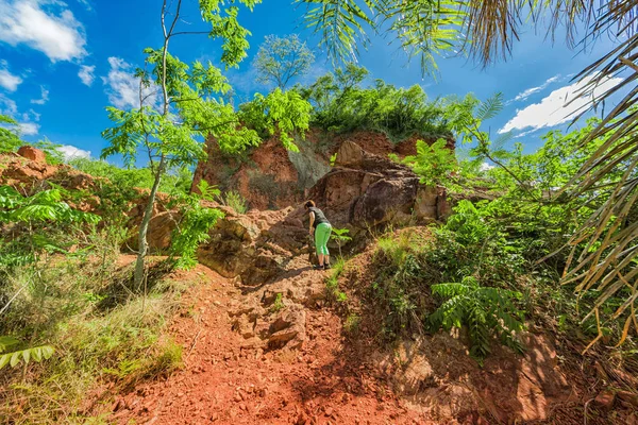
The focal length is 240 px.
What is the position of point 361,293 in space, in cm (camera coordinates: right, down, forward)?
(68, 132, 390)

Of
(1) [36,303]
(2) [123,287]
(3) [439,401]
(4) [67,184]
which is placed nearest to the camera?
(3) [439,401]

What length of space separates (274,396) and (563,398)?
9.49 feet

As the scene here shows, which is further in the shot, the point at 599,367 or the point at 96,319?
the point at 96,319

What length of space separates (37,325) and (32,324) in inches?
9.1

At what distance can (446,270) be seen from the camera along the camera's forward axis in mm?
3750

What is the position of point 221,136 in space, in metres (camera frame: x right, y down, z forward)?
(-1.76, -1.37, 4.33)

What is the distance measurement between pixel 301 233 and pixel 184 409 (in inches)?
173

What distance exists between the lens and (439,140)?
11.7 feet

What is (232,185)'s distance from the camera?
12039 mm

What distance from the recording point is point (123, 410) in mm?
2457

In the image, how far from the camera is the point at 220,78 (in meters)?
4.43

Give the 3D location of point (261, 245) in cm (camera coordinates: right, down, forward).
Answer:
(-141, 81, 584)

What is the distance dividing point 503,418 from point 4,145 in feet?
35.6

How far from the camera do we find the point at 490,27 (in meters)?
1.53

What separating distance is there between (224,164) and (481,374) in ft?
43.6

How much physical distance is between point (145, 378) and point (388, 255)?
3758 millimetres

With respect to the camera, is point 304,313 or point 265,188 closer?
point 304,313

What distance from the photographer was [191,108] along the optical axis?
4090mm

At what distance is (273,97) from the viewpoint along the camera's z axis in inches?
156

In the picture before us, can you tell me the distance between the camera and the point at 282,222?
270 inches

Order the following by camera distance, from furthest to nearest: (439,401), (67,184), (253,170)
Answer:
(253,170)
(67,184)
(439,401)

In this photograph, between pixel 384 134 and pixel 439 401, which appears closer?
pixel 439 401
